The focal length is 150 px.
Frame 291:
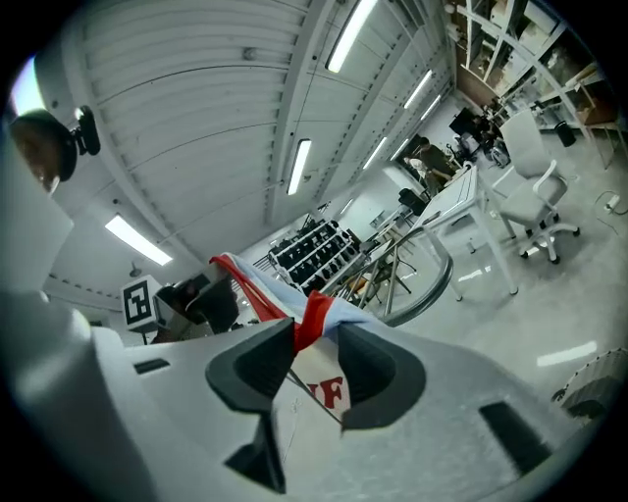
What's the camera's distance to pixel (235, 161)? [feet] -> around 5.9 feet
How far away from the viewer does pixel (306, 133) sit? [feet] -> around 7.4 feet
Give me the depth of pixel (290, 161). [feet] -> around 8.7 feet
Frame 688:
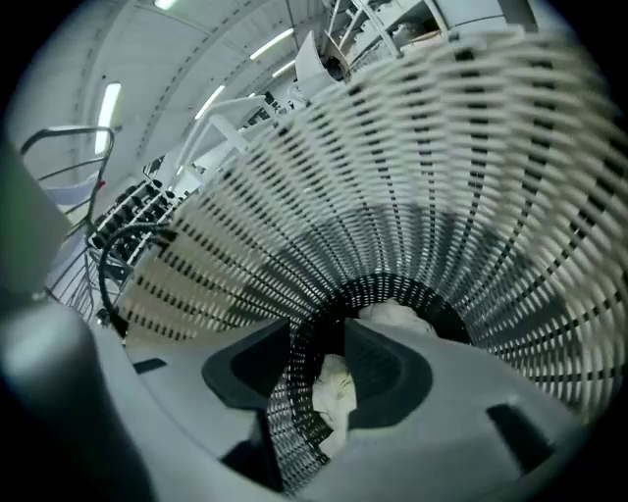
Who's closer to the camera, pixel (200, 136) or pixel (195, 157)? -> pixel (200, 136)
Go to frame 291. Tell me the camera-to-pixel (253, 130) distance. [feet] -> around 5.2 feet
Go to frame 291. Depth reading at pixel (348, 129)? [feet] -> around 9.5 feet
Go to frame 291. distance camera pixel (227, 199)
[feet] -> around 7.4 feet
